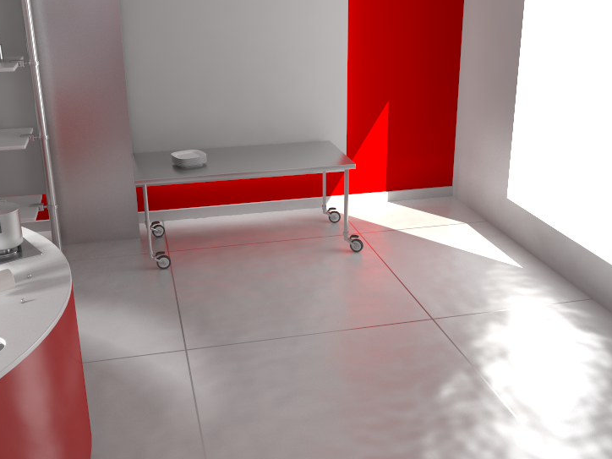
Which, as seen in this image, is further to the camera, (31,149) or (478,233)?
(478,233)

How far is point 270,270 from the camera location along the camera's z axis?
5306 mm

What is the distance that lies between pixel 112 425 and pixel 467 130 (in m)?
4.04

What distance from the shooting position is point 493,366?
4079 millimetres

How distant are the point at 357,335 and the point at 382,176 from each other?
97.5 inches

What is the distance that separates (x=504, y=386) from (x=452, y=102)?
3.27 metres

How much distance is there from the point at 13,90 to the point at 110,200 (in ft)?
3.44

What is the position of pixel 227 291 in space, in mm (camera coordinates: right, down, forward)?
(-519, 410, 4991)

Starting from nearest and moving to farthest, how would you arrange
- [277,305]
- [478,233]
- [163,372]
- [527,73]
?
[163,372], [277,305], [527,73], [478,233]

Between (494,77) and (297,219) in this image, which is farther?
(297,219)

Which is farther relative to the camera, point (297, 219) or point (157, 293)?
point (297, 219)

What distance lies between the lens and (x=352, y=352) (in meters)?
4.23

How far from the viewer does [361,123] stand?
21.0ft

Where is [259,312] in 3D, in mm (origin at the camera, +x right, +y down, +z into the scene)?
(-288, 518, 4701)

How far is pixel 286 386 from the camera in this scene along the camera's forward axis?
154 inches

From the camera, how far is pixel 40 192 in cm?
566

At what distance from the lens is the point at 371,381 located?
3952 mm

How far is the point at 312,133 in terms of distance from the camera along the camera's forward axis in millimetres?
6005

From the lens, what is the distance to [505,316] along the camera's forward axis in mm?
4621

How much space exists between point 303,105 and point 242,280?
1.59m

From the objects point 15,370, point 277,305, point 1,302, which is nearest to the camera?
point 15,370

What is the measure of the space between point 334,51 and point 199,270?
2005 millimetres

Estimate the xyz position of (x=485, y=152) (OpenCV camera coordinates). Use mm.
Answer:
(1468, -629, 6107)
